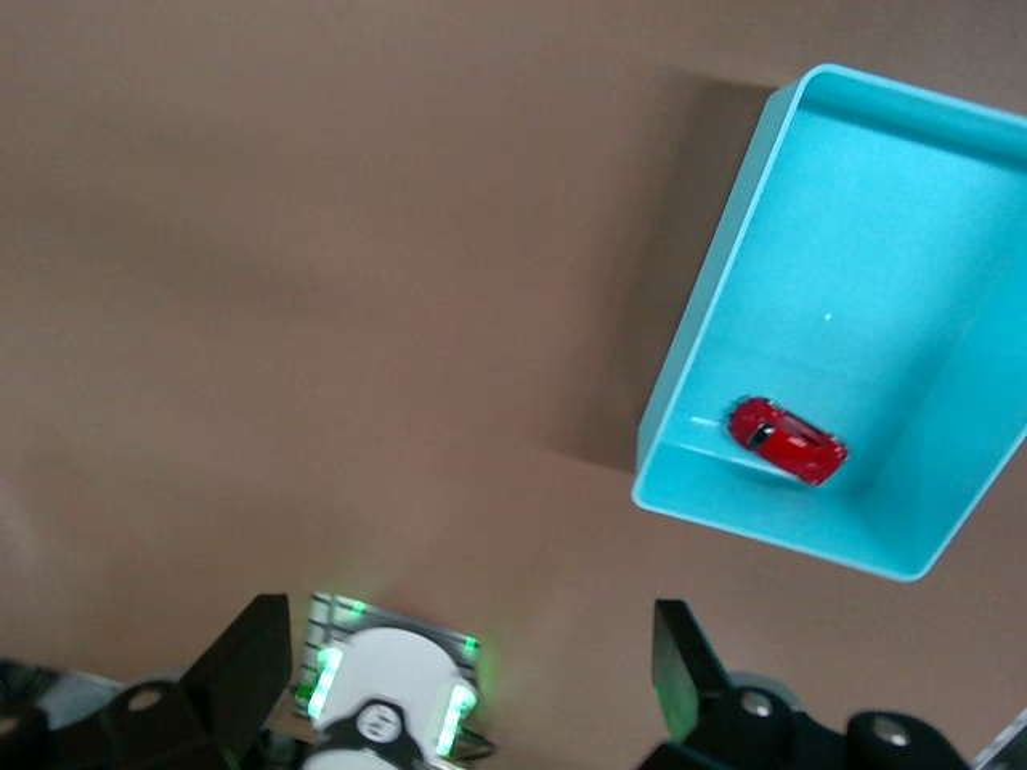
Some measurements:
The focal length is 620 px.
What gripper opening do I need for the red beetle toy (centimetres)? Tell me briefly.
About 4.2 centimetres across.

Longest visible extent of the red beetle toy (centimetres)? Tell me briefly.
I'd put the red beetle toy at 9.5 centimetres.

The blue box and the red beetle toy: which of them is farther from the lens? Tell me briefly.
That's the red beetle toy.

